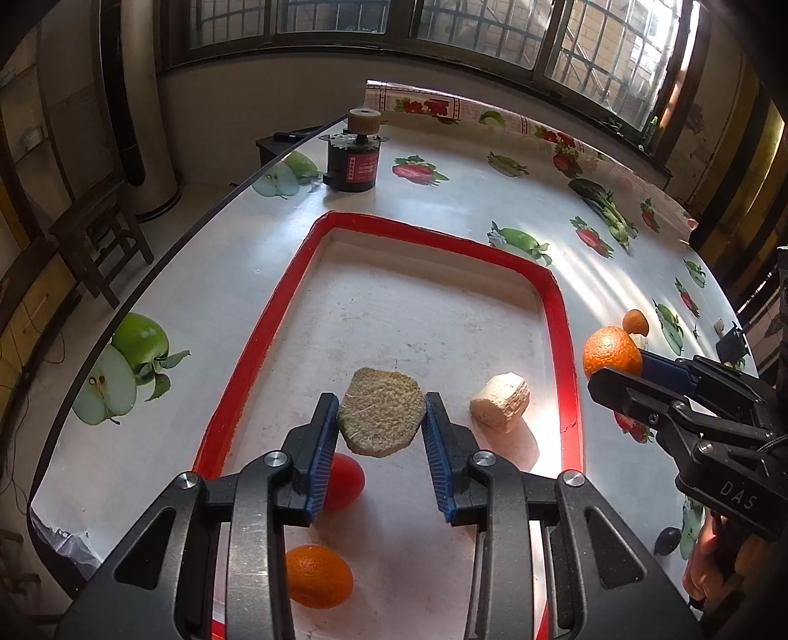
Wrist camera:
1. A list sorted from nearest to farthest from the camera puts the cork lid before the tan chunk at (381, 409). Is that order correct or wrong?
wrong
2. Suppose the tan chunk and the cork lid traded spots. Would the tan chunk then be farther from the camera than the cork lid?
yes
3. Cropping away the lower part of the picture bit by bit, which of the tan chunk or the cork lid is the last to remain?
the cork lid
